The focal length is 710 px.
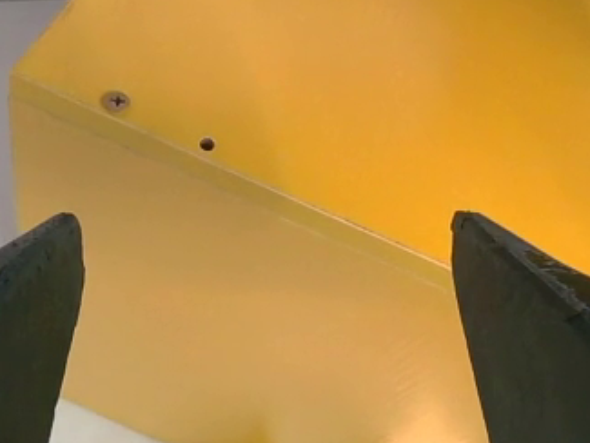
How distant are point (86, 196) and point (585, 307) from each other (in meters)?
0.209

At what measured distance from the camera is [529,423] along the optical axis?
110 mm

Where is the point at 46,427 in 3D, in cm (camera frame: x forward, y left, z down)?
(12.8, 4.4, 3.6)

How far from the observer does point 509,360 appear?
0.117 meters

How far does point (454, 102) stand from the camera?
268mm

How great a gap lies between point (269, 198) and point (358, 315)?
6.9 cm

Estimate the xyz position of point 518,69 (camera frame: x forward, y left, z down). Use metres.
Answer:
(0.288, -0.092, -0.062)

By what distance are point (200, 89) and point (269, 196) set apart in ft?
0.146

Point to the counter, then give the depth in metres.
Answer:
(380,71), 0.265 metres

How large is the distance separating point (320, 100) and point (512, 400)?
0.153m

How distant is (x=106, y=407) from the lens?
0.489 metres

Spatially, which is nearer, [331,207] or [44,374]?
[44,374]

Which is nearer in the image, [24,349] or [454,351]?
[24,349]

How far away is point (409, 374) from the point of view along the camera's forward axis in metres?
0.303

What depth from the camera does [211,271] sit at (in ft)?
0.928

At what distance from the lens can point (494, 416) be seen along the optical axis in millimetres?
127

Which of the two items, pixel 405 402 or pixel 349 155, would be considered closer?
pixel 349 155

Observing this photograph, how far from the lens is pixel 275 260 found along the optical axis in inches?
10.28
